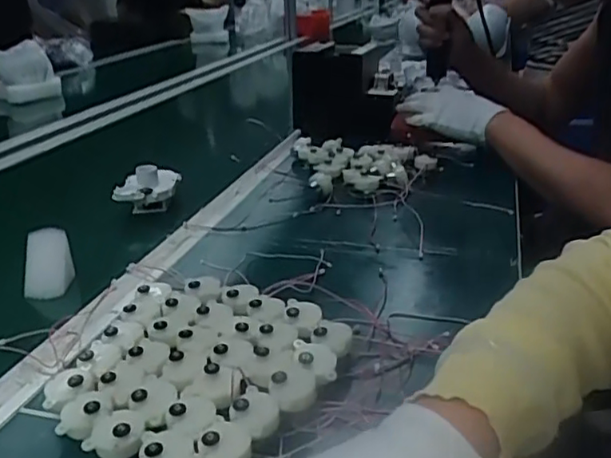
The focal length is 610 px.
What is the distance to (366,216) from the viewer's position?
0.73m

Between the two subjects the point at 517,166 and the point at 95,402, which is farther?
the point at 517,166

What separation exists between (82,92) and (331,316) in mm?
1482

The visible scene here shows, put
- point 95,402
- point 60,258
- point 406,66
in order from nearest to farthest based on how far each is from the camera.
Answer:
point 95,402
point 60,258
point 406,66

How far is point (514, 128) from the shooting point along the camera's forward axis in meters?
0.80

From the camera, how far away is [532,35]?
1996 mm

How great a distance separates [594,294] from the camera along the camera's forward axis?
0.35 meters

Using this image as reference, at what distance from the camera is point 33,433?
16.51 inches

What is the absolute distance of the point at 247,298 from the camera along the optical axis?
0.51 meters

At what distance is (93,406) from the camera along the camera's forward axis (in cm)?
39.5

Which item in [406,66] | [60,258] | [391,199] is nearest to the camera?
[60,258]

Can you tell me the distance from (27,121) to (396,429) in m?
1.29

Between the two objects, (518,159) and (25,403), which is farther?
(518,159)

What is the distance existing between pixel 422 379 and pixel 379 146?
0.46 m

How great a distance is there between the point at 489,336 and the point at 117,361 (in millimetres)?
264

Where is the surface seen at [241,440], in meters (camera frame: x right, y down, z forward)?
(-0.039, 0.129, 0.373)

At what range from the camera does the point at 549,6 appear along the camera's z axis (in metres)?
1.87

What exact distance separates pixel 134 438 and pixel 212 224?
1.201 feet

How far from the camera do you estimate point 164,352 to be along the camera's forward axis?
0.45 m

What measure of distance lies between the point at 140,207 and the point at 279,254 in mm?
218

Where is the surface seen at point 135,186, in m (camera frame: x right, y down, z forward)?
(-0.208, -0.052, 0.748)

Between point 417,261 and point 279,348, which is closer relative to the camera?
point 279,348

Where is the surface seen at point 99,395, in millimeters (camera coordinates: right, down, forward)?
(-139, 112, 413)
